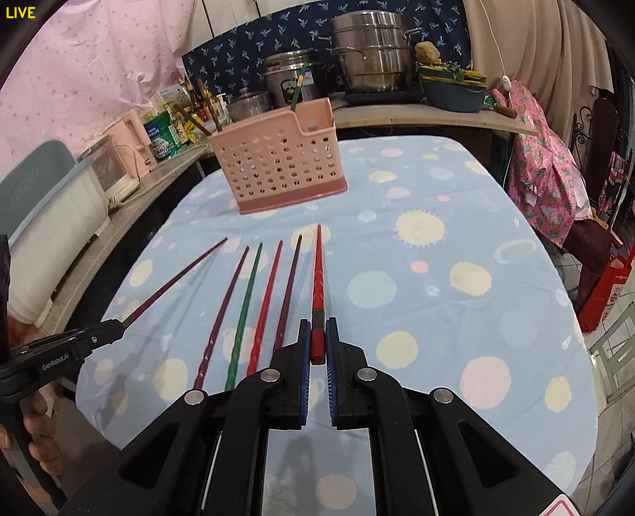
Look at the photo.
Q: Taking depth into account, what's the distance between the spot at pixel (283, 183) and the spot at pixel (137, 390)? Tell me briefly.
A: About 35.6 centimeters, straight-line.
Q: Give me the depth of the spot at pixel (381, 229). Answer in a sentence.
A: The camera is 29.6 centimeters from the spot at pixel (381, 229).
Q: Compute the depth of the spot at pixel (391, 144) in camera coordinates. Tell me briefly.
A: Roughly 49.0 centimeters.
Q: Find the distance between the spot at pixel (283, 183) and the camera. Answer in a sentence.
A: The spot at pixel (283, 183) sits about 36.3 centimeters away.
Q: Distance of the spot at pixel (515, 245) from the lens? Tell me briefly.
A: Approximately 22.9 centimeters.
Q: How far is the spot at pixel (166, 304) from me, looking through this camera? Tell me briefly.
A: About 29.2 centimeters.
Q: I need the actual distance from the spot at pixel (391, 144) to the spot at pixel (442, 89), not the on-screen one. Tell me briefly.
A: Roughly 34.3 centimeters.
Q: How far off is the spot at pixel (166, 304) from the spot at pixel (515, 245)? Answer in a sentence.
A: I get 46.2 centimeters.
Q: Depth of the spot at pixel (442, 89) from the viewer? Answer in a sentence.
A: It's 53.4 centimeters away.
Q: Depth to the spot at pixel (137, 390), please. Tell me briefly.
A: 20.5 centimeters or so.
